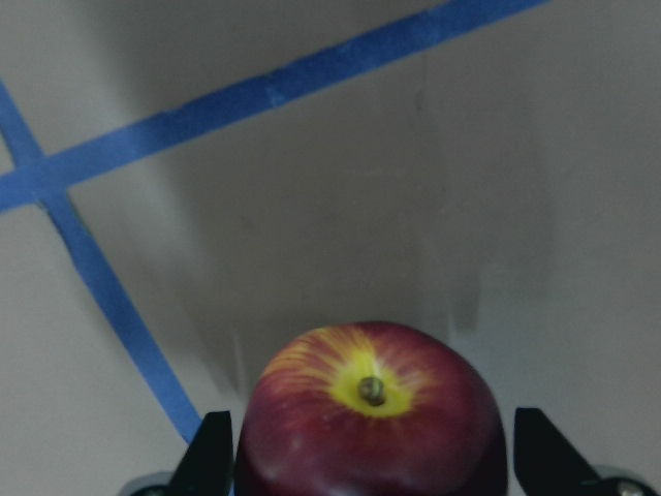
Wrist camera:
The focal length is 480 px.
### tool tip to the red apple at (366, 408), in tool frame
Answer in centimetres. Return JSON. Use signs: + is right and up and forward.
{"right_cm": -0.3, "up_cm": 1.8, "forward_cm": -2.9}

